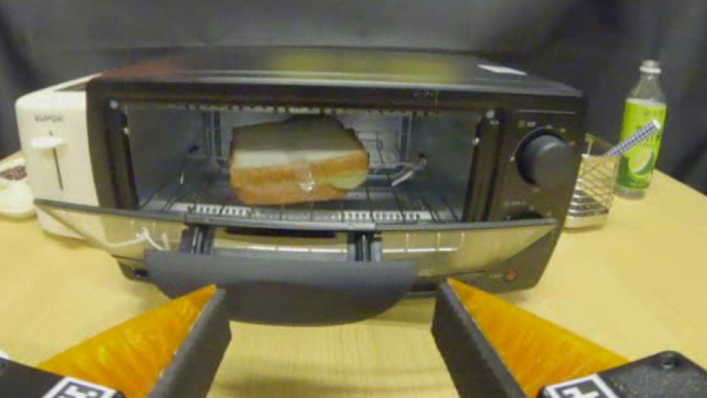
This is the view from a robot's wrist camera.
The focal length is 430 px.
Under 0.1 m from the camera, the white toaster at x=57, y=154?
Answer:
nope
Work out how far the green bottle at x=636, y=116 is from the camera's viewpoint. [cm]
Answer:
Depth: 46.9 cm.
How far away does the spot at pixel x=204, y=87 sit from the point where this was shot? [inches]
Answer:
About 9.1 in from the camera.
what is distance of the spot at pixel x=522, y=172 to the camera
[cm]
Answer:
Approximately 26.1 cm.
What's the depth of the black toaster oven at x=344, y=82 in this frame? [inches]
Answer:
It's roughly 9.4 in from the lens.
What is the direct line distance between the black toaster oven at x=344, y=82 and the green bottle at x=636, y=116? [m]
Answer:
My estimate is 0.445 m.
